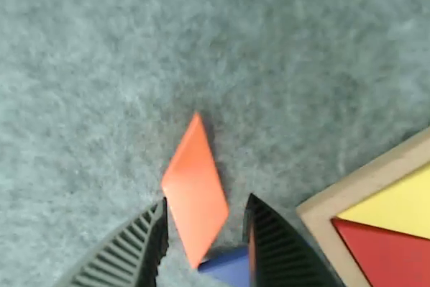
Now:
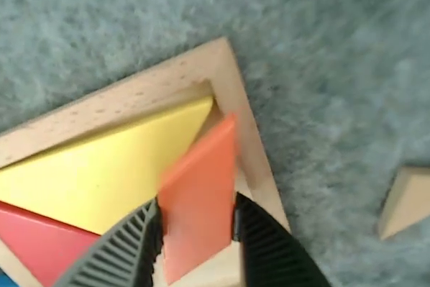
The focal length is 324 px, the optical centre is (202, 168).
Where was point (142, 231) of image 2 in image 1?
on the gripper
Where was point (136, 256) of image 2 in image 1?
on the gripper
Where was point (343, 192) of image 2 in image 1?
out of view
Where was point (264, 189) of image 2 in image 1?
out of view
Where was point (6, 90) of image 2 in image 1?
[356, 128]
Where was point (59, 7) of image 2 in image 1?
[406, 53]
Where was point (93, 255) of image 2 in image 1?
on the gripper
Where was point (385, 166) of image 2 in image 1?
out of view
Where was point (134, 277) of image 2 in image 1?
on the gripper
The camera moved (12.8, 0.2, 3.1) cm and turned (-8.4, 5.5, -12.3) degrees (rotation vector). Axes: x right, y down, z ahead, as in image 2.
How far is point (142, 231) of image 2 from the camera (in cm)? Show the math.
Same point in image 1: it moves with the camera, so can't triangulate
Depth ~ 10.8 cm
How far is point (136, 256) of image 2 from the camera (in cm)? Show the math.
Same point in image 1: it moves with the camera, so can't triangulate
Depth ~ 9.6 cm
